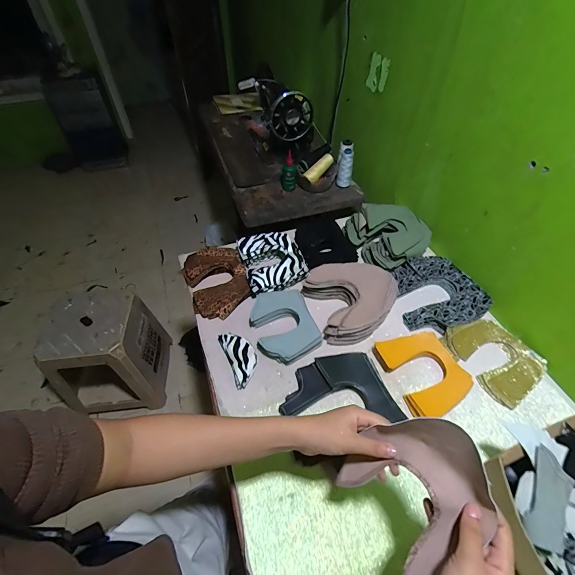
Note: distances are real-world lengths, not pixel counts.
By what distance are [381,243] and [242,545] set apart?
619 millimetres

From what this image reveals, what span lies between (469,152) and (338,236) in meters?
0.322

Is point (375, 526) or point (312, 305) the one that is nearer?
point (375, 526)

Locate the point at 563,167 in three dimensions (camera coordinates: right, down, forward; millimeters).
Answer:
(423, -185, 488)

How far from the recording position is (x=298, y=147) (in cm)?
100.2

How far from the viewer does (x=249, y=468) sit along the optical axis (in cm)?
49.0

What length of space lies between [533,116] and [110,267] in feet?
5.850

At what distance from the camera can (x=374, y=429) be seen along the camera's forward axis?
37.6 centimetres

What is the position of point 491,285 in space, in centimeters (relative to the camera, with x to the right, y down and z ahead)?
(42.6, -0.5, 66.2)

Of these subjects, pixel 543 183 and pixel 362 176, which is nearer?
pixel 543 183

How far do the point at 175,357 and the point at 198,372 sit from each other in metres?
0.130

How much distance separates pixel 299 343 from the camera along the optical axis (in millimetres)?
612

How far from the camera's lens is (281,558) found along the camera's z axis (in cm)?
43.4

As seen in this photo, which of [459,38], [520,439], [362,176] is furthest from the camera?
[362,176]

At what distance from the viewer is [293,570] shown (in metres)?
0.426

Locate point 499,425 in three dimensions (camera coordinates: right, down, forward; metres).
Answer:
(0.363, 0.236, 0.545)

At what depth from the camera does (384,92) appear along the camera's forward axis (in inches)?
33.31

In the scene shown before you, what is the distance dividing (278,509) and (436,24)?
0.922 m

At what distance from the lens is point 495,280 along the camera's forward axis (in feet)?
2.146

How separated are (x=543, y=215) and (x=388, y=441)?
46.4cm

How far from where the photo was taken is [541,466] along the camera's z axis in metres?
0.408

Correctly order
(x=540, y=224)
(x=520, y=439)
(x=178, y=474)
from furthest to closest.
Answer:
(x=540, y=224) > (x=520, y=439) > (x=178, y=474)

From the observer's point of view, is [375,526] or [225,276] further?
[225,276]
